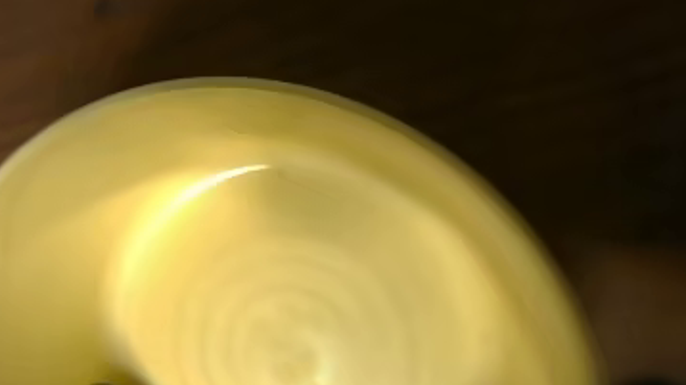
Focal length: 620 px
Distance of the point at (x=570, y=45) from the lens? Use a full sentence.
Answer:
The estimated depth of the point at (x=570, y=45) from the camera is 13cm.
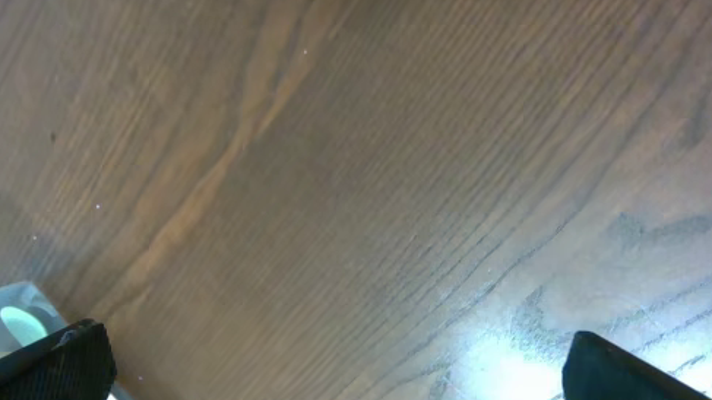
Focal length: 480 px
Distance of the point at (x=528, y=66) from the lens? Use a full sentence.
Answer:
The estimated depth of the point at (x=528, y=66) from the camera is 25cm.
